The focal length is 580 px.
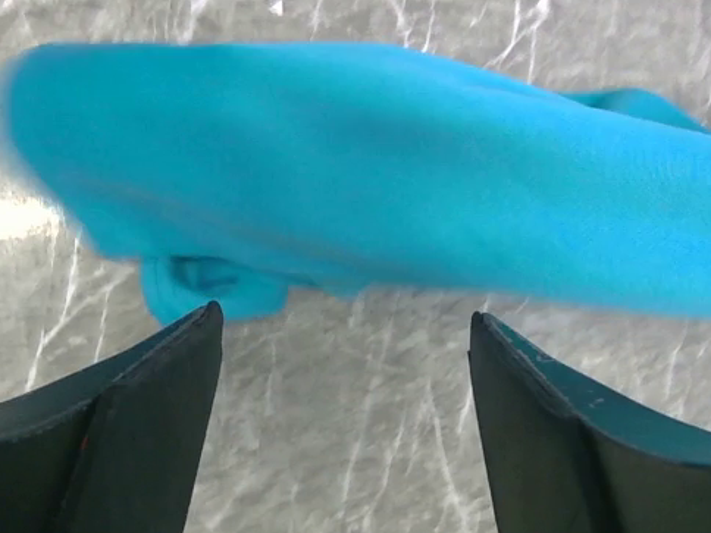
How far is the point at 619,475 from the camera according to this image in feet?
0.201

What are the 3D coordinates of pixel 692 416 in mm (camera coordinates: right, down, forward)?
(317, 141, 532)

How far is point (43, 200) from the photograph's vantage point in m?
0.319

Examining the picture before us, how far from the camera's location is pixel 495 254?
8.32 inches

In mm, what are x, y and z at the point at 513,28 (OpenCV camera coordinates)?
(128, -192, 455)

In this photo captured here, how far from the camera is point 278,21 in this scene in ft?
1.233

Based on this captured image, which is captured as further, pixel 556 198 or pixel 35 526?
pixel 556 198

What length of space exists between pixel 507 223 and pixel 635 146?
0.163 ft

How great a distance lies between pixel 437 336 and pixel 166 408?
12.79 inches

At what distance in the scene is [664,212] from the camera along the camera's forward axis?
19.2 cm

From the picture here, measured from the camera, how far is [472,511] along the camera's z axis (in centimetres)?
43.0

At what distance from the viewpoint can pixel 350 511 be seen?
390mm

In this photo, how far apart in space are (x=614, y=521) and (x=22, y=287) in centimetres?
32.8

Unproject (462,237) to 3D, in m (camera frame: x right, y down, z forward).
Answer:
(0.039, -0.011, 0.211)

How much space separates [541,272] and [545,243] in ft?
0.043

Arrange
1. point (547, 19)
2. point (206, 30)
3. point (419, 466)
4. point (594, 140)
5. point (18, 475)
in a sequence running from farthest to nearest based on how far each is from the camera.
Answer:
point (547, 19) → point (419, 466) → point (206, 30) → point (594, 140) → point (18, 475)

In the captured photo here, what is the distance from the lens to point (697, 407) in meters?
0.535

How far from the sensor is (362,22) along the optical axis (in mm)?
401

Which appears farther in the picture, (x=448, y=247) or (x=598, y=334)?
(x=598, y=334)

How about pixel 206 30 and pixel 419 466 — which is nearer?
pixel 206 30

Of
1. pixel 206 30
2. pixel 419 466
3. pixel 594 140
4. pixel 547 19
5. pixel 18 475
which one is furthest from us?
pixel 547 19

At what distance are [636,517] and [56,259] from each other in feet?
1.080

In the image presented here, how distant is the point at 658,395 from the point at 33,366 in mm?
496
